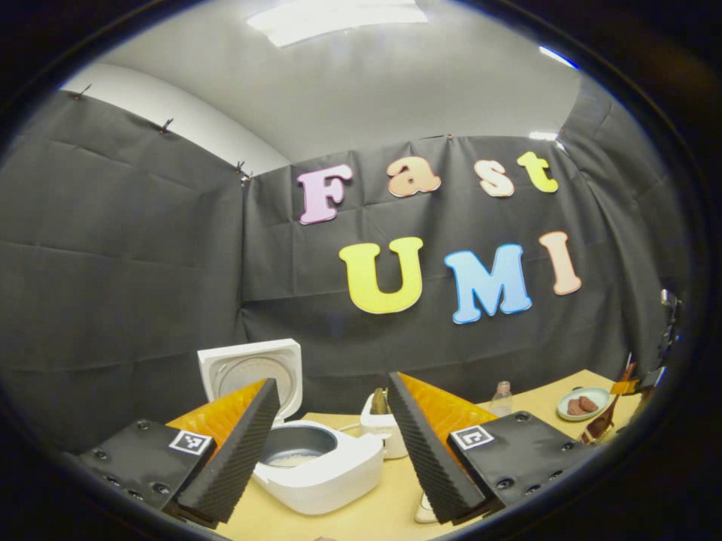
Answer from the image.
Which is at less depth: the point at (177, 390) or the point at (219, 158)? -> the point at (177, 390)
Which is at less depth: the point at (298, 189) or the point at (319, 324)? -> the point at (319, 324)
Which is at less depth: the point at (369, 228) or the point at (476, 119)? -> the point at (369, 228)
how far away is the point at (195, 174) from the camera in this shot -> 91.7 centimetres
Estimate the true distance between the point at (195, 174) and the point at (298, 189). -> 56.7 centimetres
